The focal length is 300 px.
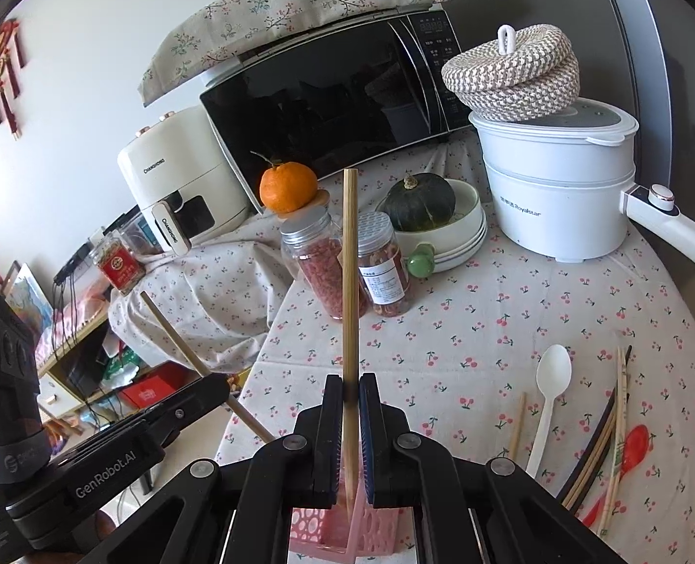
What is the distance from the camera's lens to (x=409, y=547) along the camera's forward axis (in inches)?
6.52

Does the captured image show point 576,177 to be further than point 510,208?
No

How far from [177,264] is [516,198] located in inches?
24.79

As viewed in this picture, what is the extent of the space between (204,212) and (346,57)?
0.40 meters

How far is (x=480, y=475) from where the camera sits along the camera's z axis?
61 mm

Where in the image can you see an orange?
(288,188)

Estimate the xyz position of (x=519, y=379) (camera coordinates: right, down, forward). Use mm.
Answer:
(165, 91, 245)

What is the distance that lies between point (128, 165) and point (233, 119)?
0.26 m

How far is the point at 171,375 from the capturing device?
87.2 centimetres

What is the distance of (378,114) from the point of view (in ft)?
1.52

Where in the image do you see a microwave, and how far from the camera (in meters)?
(331, 95), 0.430 meters

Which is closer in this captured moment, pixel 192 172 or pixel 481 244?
pixel 481 244

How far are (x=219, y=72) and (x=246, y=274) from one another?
386mm

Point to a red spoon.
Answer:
[630, 452]

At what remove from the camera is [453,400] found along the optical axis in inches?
10.18

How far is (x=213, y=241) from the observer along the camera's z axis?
1.886ft

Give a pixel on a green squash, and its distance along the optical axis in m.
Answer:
(419, 202), 0.366 m

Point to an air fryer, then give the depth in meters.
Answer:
(174, 178), 0.499 meters

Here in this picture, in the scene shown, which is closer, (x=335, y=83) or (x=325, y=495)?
(x=325, y=495)

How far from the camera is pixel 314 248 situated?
12.90 inches

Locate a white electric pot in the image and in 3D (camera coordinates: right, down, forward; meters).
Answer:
(556, 178), at (0.220, -0.116, 0.251)

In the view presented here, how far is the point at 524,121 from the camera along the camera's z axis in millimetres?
254

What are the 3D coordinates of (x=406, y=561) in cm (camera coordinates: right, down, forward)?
(4.6, 21.8, 15.6)
